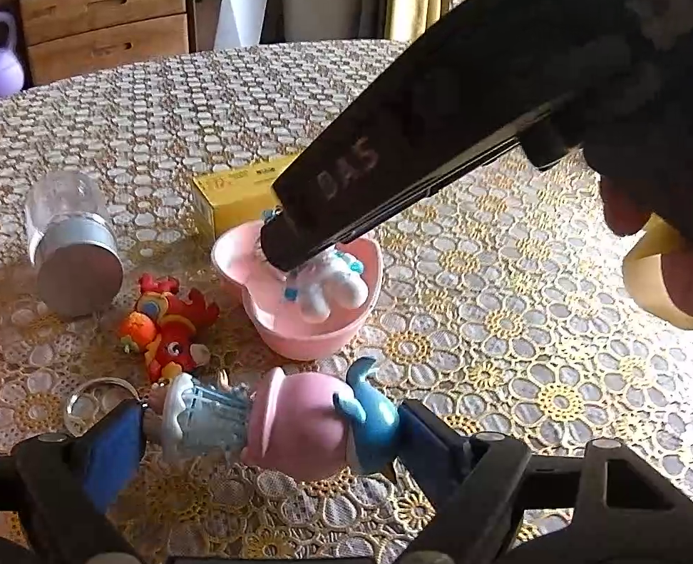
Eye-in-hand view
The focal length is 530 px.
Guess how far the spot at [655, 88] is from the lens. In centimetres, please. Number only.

7.7

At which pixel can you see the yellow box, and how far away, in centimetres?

[234, 195], 23.8 cm

